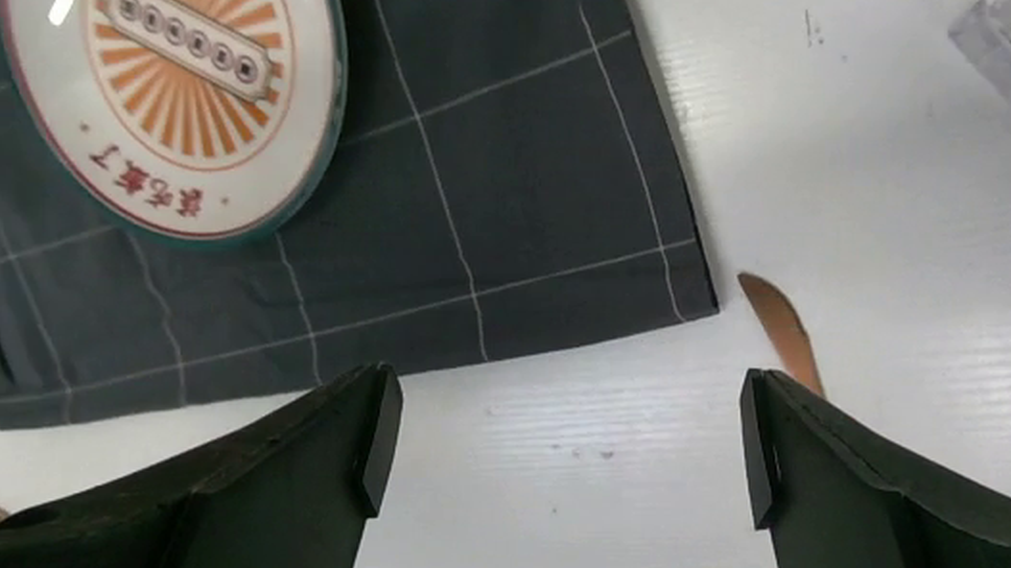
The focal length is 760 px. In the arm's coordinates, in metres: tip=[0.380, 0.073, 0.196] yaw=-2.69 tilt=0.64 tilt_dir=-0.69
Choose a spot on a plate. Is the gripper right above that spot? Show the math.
Plate: at (173, 27)
Spot straight below the gripper: (716, 209)
Gap right in the image ≈ -0.264 m
Gap up in the image ≈ 0.076 m
Image right, in the arm's axes = (cos(yaw), sin(yaw)) = (cos(-2.69), sin(-2.69)) = (-0.900, -0.436)
Image up, in the arm's axes = (-sin(yaw), cos(yaw)) = (0.436, -0.900)
Move = gap right × image right + gap up × image up = -0.264 × (-0.900, -0.436) + 0.076 × (0.436, -0.900) = (0.271, 0.047) m
Goal = tip + move = (0.380, 0.073) + (0.271, 0.047) = (0.651, 0.120) m
Distance to move = √(0.271² + 0.047²) = 0.275 m
Lined up (within 0.02 m)? 0.275 ≥ 0.02, so no
